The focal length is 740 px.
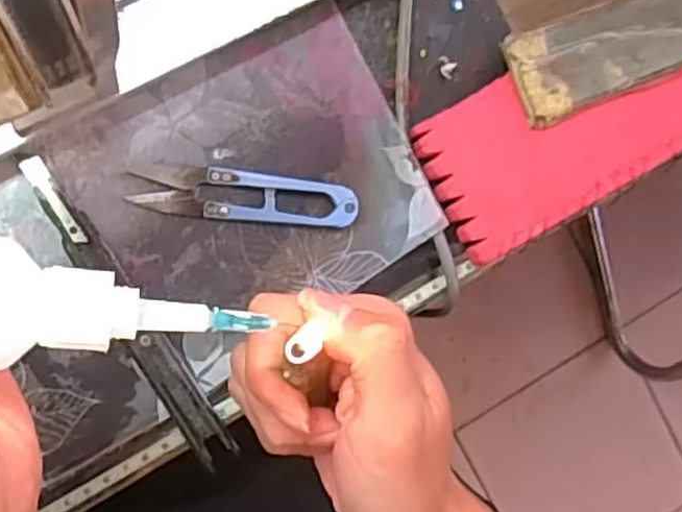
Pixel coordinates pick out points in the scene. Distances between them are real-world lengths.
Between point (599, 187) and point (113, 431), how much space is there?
0.849 ft

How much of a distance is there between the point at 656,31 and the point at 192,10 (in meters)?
0.222

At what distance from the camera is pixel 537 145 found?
364 mm

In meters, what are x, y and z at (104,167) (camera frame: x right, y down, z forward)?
(-0.106, -0.039, 0.329)

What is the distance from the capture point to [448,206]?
361 millimetres

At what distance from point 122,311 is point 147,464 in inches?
6.39

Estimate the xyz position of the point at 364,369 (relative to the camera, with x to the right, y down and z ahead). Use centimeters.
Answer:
(0.7, 3.6, 22.8)

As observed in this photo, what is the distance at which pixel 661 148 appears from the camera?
38.2cm

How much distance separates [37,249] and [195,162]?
0.081 meters

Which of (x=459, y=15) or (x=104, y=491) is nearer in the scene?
(x=104, y=491)

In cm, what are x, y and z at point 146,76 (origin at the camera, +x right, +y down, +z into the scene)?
(-8.3, -7.4, 31.3)

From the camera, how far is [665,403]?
1134 millimetres

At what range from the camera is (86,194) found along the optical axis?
32.7cm

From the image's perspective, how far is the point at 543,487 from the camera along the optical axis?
1108mm

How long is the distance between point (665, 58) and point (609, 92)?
35 mm

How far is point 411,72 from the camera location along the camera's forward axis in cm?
36.0

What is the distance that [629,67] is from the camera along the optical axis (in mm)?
372

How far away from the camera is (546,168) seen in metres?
0.366

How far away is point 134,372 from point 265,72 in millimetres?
150
